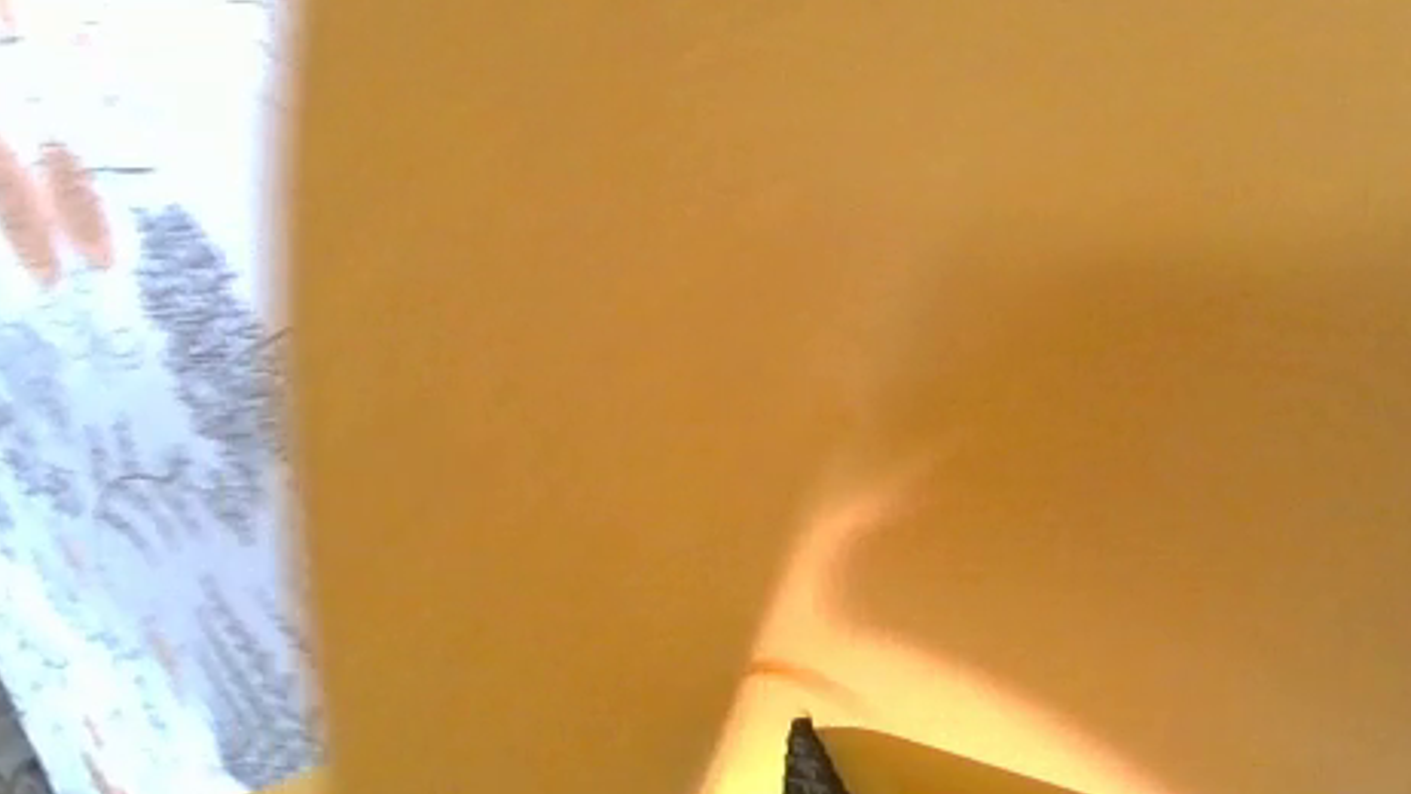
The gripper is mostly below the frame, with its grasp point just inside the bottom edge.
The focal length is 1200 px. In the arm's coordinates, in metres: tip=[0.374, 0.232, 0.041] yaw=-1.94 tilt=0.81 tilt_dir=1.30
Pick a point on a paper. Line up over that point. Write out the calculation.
Paper: pixel (945, 126)
Spot straight below the gripper: (856, 602)
Gap right in the image: about 0.003 m
Gap up in the image: about 0.046 m
Image right, in the arm's axes = (cos(yaw), sin(yaw)) = (cos(-1.94), sin(-1.94)) = (-0.361, -0.933)
Image up, in the arm's axes = (-sin(yaw), cos(yaw)) = (0.933, -0.361)
Move = gap right * image right + gap up * image up = 0.003 * (-0.361, -0.933) + 0.046 * (0.933, -0.361) = (0.042, -0.019) m
Goal = tip + move = (0.374, 0.232) + (0.042, -0.019) = (0.416, 0.213) m
Distance to move = sqrt(0.042^2 + (-0.019)^2) = 0.046 m
Lined up to begin with (within 0.02 m)? 0.046 >= 0.02, so no
